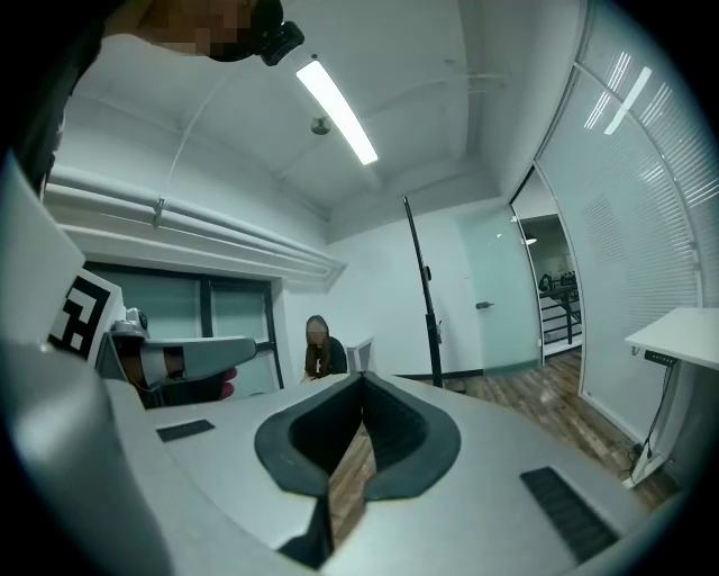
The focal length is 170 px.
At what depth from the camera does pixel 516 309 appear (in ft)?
5.853

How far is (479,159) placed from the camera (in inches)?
82.64

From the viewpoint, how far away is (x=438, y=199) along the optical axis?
2.366 metres

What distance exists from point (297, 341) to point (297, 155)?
2591mm

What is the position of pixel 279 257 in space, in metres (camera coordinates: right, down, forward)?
(-1.116, -0.414, 2.147)

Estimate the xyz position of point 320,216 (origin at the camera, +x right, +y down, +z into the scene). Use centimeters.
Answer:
(-80.1, -139.6, 313.8)

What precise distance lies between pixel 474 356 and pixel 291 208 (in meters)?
3.520

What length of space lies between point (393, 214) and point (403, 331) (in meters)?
1.901

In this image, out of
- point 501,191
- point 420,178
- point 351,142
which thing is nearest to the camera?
point 351,142

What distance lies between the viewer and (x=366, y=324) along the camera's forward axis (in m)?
2.750

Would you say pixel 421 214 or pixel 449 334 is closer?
pixel 449 334

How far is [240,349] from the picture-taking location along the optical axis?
5.27 inches

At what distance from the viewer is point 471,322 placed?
2.061m

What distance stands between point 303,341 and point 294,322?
12.60 inches

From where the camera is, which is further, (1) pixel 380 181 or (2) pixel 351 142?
(1) pixel 380 181

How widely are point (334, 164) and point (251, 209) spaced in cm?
135.9

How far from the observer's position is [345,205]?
10.197 feet

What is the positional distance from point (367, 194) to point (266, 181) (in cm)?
174.1

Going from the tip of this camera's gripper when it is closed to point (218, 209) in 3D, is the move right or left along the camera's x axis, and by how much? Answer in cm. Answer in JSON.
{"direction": "left", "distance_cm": 156.9}

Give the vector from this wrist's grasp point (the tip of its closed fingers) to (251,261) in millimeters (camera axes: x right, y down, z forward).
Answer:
(-1327, -368, 1720)

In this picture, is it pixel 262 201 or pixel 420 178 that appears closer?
pixel 262 201

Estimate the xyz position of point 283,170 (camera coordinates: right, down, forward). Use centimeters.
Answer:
(-114.6, -172.5, 207.7)

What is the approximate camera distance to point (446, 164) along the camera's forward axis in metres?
2.333

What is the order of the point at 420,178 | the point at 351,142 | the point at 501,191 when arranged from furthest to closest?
1. the point at 420,178
2. the point at 501,191
3. the point at 351,142

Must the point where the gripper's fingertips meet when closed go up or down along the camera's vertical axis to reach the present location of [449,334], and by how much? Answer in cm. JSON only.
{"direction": "down", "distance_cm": 60.8}

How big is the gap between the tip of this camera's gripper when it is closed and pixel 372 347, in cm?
274.3

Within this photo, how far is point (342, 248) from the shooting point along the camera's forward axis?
3060 mm
